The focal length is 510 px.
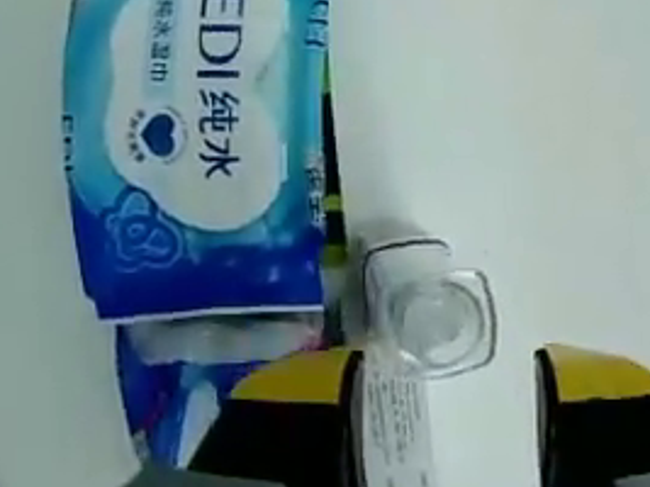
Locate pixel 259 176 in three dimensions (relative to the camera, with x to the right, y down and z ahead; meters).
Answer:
(-0.025, -0.025, 0.195)

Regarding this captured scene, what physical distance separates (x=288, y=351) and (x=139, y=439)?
0.079m

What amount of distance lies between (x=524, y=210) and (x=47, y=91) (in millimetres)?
248

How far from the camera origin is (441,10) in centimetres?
21.8

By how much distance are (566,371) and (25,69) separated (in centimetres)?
27.2

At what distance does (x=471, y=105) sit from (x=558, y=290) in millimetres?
103

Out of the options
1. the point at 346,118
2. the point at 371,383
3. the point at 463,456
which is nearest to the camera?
the point at 371,383

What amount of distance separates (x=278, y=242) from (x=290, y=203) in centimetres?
1.6

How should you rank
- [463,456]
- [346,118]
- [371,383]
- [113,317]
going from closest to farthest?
[371,383] < [113,317] < [346,118] < [463,456]

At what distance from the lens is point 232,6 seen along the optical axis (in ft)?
0.605

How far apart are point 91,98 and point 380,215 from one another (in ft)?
0.449

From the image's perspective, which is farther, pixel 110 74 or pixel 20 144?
pixel 20 144

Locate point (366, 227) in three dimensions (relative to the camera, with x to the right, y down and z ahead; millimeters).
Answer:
(19, -7, 234)

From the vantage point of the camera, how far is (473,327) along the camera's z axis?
4.61 inches

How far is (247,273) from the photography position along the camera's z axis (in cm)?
19.9

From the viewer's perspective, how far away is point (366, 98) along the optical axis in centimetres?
22.6

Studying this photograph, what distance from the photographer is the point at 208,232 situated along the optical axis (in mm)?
197

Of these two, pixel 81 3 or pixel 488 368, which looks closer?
pixel 81 3

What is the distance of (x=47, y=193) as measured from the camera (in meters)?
0.237

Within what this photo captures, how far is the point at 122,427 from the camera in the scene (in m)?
0.255

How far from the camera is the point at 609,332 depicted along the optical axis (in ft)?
0.786

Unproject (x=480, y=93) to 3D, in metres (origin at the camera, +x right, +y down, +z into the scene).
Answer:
(0.072, -0.069, 0.223)

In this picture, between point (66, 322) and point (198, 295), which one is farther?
point (66, 322)
